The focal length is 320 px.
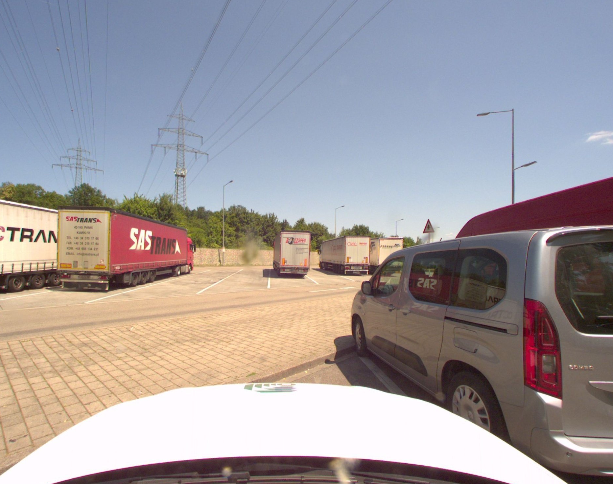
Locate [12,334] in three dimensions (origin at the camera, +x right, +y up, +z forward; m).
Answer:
(-6.12, -1.89, 5.78)

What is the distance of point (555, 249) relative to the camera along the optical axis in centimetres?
235

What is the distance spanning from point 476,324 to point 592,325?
0.64m

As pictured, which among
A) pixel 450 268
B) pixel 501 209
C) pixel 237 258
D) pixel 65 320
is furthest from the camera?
pixel 237 258

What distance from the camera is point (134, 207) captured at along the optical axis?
3934 centimetres

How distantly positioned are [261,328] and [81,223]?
12355 mm

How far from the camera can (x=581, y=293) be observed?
7.76 ft

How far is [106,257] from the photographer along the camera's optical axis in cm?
1359

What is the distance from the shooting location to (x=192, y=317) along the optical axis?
7336mm

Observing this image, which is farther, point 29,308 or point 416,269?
point 29,308

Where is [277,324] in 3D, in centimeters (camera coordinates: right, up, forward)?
(-68, -183, 699)

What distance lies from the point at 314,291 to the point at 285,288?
126 inches

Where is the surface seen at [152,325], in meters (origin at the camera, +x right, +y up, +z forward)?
(-3.34, -1.78, 6.38)

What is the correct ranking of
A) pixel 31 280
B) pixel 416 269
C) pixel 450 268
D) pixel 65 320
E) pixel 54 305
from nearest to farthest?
pixel 450 268 → pixel 416 269 → pixel 65 320 → pixel 54 305 → pixel 31 280

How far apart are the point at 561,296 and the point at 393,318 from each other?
177cm

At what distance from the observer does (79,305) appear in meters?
10.6

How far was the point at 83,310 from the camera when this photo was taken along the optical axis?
9.29 m

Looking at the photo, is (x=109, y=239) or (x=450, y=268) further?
(x=109, y=239)

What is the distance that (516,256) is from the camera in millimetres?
2419

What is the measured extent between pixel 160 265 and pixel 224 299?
1073 centimetres

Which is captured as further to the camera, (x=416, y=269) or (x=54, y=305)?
(x=54, y=305)

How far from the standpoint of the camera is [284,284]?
69.7ft

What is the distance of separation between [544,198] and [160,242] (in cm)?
2048
